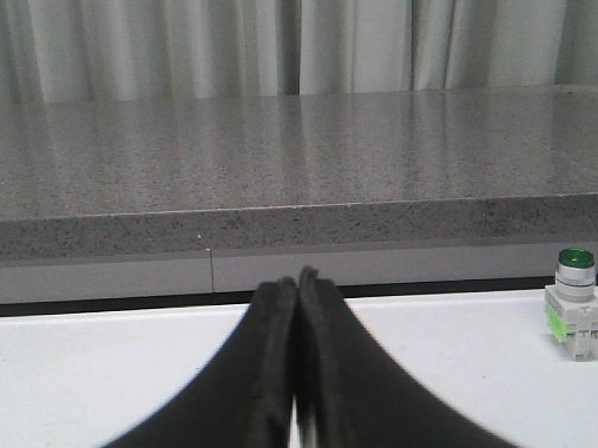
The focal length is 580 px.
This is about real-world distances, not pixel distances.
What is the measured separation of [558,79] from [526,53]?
91 mm

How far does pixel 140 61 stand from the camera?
109.2 cm

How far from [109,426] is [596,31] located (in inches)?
45.99

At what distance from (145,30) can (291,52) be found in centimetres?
28.1

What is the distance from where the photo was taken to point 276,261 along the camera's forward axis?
21.54 inches

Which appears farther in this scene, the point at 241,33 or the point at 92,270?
the point at 241,33

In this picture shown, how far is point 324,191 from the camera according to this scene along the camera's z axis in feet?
1.808

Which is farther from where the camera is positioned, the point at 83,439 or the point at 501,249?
the point at 501,249

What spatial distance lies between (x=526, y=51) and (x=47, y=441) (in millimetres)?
1082

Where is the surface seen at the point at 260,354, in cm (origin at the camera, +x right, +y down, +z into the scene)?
(-0.6, 2.0, 9.0)

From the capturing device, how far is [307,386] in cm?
10.5

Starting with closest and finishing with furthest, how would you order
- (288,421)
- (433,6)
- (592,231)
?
(288,421)
(592,231)
(433,6)

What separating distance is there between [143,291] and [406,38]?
75.0cm

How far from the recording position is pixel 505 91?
3.475 ft

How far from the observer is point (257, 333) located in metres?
0.099

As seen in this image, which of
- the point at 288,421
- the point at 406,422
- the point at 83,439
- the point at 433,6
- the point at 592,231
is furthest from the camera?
the point at 433,6

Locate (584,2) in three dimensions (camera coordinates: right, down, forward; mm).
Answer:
(563, -436, 1127)

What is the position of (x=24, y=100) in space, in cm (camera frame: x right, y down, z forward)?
(-54.3, -24.4, 113.4)

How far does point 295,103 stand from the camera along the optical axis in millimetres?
1041

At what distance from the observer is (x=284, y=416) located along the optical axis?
0.086 m

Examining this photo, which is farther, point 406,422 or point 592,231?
point 592,231

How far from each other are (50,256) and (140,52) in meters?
0.668

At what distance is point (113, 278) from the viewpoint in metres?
0.547
